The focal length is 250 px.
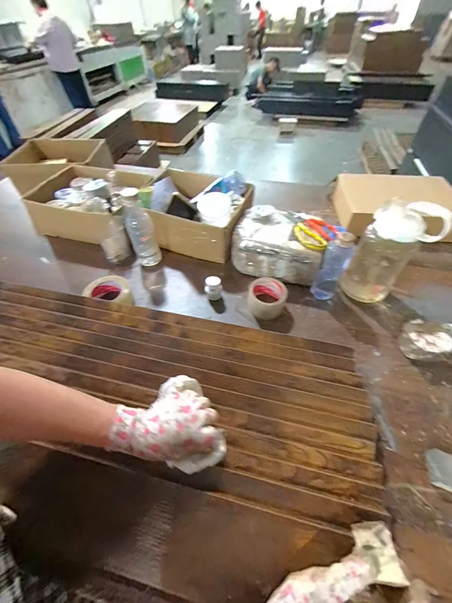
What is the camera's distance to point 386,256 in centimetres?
53.7

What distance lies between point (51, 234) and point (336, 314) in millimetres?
894

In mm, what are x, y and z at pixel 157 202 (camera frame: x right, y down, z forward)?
(-215, -307, 768)

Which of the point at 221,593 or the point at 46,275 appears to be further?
the point at 46,275

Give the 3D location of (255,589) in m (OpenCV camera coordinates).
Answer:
(0.038, 0.367, 0.314)

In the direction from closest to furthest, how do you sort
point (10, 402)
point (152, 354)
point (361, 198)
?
point (10, 402) → point (152, 354) → point (361, 198)

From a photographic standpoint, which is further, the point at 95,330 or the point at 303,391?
the point at 95,330

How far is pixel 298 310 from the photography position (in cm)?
60.5

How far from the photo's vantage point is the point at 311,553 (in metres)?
0.315

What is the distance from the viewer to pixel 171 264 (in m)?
0.754

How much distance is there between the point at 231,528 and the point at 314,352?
301mm

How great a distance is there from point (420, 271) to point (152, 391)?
0.760 meters

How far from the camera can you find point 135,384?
0.438m

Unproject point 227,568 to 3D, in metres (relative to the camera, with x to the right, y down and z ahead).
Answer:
(0.001, 0.352, 0.325)

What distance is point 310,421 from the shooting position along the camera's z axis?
40.0cm

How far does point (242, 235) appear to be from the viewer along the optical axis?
637mm

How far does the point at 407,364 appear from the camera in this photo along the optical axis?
0.518 m

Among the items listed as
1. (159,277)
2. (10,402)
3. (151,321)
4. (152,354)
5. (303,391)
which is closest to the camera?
(10,402)

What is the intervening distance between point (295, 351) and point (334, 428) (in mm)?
141

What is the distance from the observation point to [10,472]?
0.364 meters

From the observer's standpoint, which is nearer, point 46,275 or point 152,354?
point 152,354

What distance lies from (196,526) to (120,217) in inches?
27.11

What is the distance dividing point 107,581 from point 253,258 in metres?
0.616
